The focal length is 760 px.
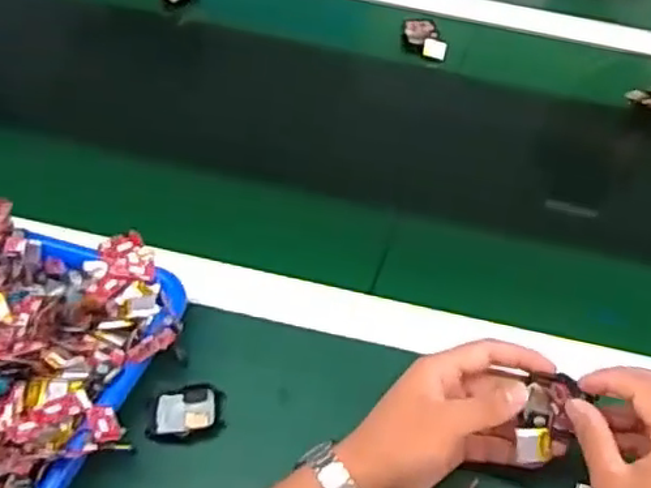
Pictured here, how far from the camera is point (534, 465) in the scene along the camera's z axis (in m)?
0.44

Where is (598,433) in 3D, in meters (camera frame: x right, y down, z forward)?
(0.156, 0.109, 0.410)

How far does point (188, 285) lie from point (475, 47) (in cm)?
51.2

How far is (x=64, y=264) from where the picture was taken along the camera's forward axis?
23.11 inches

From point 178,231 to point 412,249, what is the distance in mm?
246

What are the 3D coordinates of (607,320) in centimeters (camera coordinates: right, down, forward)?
(23.7, 6.4, 60.7)

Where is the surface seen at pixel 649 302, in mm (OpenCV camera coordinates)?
(269, 47, 593)

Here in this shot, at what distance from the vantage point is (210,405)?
540mm

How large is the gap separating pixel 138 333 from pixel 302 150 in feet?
1.08

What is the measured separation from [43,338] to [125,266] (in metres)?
0.07

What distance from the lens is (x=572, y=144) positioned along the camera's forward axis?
1149 mm

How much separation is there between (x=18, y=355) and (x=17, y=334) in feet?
0.04

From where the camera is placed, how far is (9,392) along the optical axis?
506 millimetres

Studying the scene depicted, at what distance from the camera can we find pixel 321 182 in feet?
2.72

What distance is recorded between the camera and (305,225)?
820 millimetres

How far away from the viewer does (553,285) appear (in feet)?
2.03

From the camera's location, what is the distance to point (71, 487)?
49.8 cm

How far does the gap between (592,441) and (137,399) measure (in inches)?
11.85
